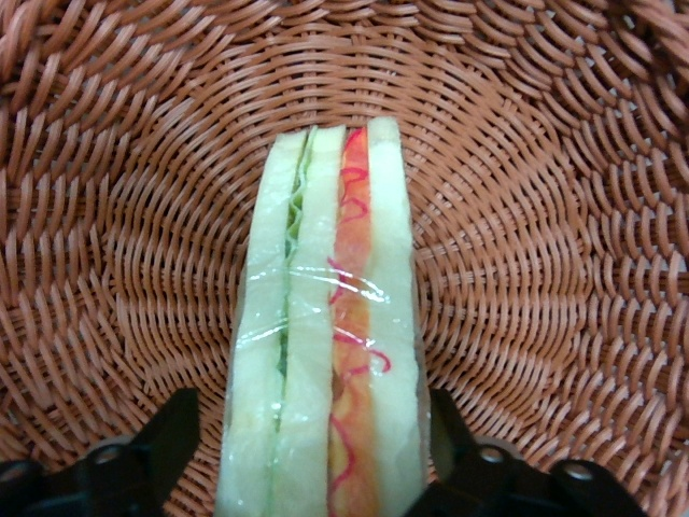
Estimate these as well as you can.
sandwich (x, y): (323, 355)
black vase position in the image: no black vase in view
